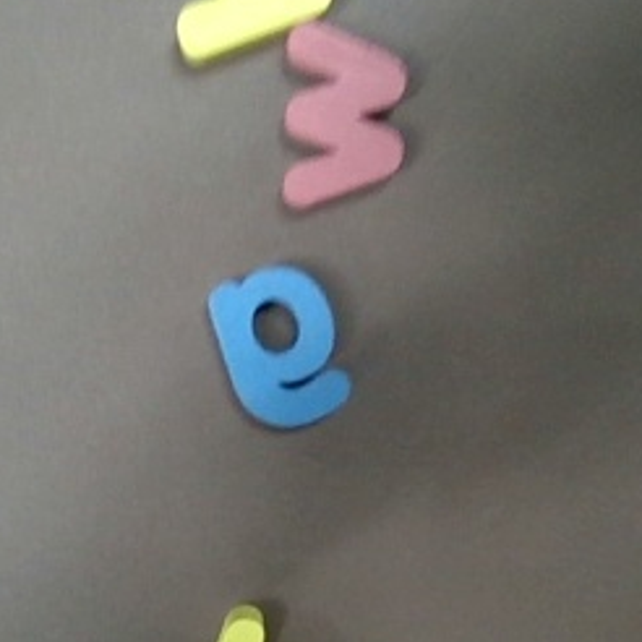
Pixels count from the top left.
open gripper how much for the blue letter at [293, 384]? -> 23 mm
How long would the blue letter at [293, 384] be if I held it up to a ruler? -> 33 mm
